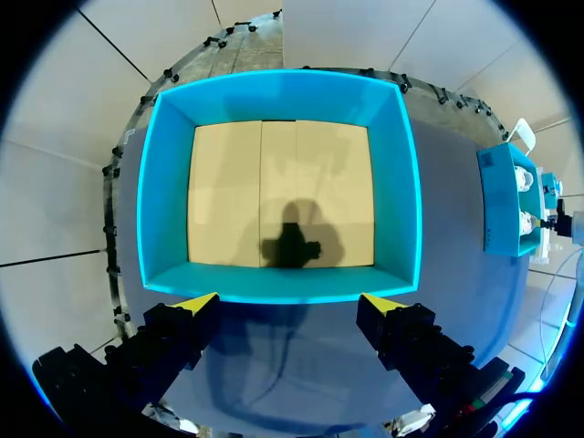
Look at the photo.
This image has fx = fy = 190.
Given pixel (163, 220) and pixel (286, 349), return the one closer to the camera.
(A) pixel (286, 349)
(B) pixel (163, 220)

B

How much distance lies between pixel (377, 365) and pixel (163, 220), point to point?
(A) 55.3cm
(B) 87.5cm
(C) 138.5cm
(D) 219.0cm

A

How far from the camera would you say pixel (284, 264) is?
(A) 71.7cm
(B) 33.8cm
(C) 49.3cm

B

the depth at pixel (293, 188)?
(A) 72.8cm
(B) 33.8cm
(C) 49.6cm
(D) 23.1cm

B

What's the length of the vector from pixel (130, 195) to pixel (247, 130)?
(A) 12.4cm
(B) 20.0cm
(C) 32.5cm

C

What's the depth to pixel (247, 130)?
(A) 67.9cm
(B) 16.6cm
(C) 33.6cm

C

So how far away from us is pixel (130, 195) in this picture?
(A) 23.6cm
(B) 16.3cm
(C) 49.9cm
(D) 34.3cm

D

